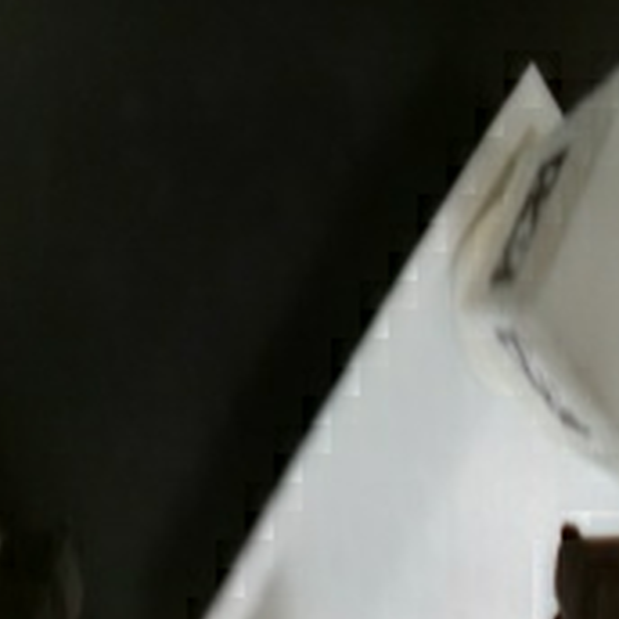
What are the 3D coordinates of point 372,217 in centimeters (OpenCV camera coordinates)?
(2.1, -1.7, 19.0)

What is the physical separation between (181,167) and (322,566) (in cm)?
8.9

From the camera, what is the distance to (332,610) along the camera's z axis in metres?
0.187

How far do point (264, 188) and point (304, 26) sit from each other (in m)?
0.034

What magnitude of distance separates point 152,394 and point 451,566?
0.338 ft

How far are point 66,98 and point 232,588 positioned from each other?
0.370 ft

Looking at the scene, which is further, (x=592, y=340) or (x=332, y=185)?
(x=332, y=185)

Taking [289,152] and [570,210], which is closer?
[570,210]

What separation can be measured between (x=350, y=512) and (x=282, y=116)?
7.8cm

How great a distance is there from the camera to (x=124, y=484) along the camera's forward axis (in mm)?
193

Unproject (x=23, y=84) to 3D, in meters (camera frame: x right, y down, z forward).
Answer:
(-0.102, -0.045, 0.198)

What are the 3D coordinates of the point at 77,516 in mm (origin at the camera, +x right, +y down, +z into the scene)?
(-80, 40, 194)

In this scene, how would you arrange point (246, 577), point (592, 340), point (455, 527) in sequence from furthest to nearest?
point (455, 527) → point (246, 577) → point (592, 340)

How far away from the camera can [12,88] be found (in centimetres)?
19.8

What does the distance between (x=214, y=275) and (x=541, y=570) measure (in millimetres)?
117

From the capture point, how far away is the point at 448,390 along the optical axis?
186mm

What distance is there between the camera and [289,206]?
19.2cm

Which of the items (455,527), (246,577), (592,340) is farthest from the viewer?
(455,527)

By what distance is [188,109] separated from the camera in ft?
0.638

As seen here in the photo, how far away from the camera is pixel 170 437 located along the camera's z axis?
7.57 inches

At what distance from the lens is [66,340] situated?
195 mm

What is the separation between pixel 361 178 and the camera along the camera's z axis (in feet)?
0.625

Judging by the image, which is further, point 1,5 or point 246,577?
point 1,5
